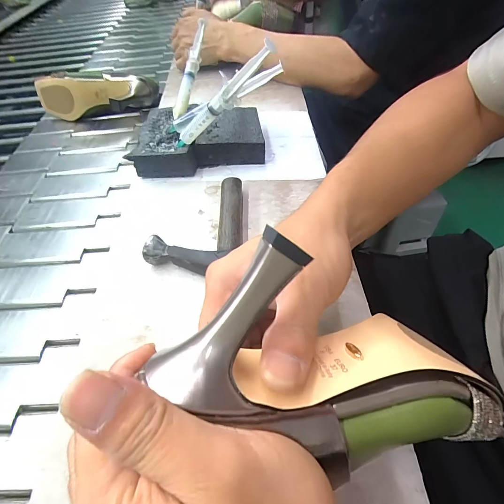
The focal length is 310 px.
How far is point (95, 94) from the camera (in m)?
0.598
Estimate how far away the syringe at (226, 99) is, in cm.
33.6
